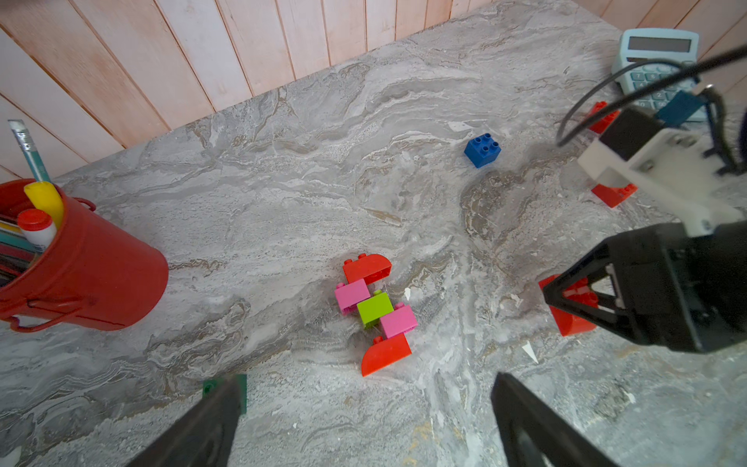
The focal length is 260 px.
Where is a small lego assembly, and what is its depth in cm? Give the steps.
Pixel: (373, 314)
Edge pixels: (361, 318), (389, 298)
Apparent span = √((389 - 361)² + (318 - 298)²) = 34 px
Physical span ≈ 3.2 cm
Depth = focal length × physical span / apparent span = 260 × 3.2 / 34 = 24.5 cm
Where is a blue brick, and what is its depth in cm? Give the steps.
Pixel: (483, 151)
Edge pixels: (472, 138), (492, 162)
Apparent span = √((492 - 472)² + (162 - 138)²) = 31 px
Physical span ≈ 4.0 cm
Depth = focal length × physical span / apparent span = 260 × 4.0 / 31 = 33.5 cm
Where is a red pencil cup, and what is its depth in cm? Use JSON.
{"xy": [81, 262], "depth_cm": 20.9}
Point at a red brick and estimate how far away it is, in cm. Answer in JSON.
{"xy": [575, 320], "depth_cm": 21.1}
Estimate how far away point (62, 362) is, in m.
0.259
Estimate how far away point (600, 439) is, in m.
0.233
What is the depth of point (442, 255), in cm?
30.6
